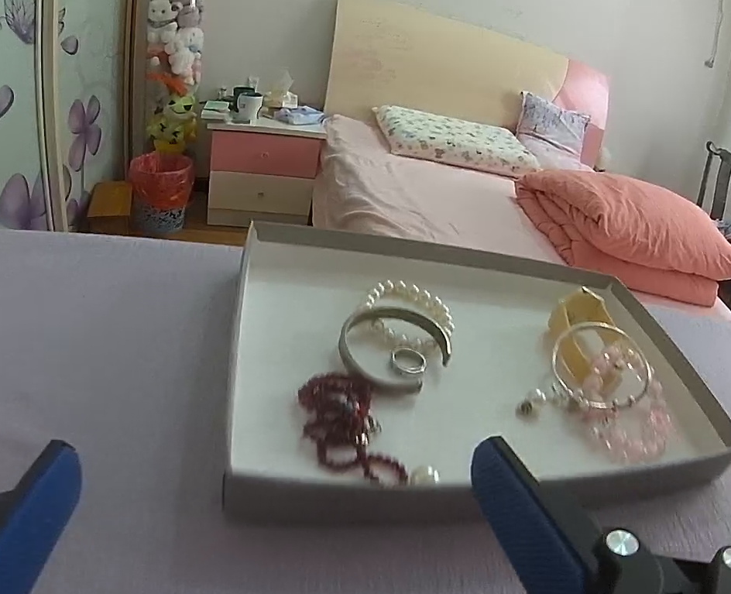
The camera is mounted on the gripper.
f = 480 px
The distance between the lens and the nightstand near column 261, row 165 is 1.8 m.
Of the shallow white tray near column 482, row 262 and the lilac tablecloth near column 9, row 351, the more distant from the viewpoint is the shallow white tray.
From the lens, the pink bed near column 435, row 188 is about 1.5 m away.
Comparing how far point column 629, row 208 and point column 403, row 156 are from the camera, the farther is point column 403, row 156.
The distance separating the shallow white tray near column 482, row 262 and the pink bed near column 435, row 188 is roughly 1.2 m.
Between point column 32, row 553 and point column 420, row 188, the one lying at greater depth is point column 420, row 188.
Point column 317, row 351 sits 0.3 m from the camera.
